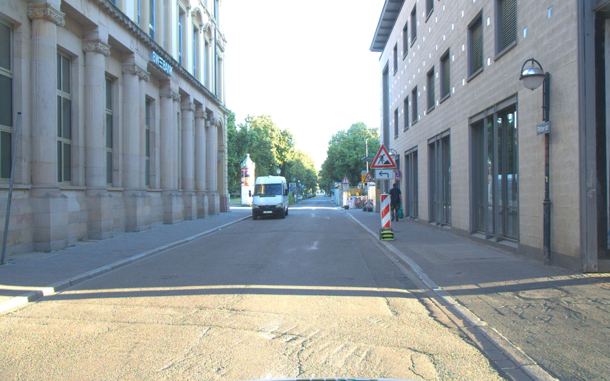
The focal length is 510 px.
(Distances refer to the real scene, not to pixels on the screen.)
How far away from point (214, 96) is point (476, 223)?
21119 mm

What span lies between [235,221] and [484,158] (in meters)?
15.1

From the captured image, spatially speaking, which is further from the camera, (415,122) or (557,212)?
(415,122)

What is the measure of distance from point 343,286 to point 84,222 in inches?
402

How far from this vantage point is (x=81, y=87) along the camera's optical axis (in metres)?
15.8

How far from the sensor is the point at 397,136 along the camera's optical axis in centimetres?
2952

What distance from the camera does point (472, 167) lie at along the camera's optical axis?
1511cm

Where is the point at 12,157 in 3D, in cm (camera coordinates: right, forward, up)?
(-732, 1261, 72)

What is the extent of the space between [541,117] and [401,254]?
4.27 meters

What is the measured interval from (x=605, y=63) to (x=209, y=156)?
26.7 metres

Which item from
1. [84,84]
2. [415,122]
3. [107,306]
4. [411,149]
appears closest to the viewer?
[107,306]

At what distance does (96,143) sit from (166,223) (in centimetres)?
783

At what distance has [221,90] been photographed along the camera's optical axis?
120ft

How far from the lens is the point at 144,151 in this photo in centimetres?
1990

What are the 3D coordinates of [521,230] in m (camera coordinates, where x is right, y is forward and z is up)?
(4.69, 11.38, -0.92)

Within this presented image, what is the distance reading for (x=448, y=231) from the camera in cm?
1760

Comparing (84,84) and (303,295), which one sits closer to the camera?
(303,295)

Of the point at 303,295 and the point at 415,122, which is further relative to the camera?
the point at 415,122

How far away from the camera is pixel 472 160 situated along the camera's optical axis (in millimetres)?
15137

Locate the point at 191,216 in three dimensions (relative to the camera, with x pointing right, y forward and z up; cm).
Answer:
(-621, 2690, -144)

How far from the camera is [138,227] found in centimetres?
1887

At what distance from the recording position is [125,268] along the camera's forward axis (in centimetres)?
1124

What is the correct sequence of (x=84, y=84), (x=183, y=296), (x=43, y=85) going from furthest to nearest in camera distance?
1. (x=84, y=84)
2. (x=43, y=85)
3. (x=183, y=296)
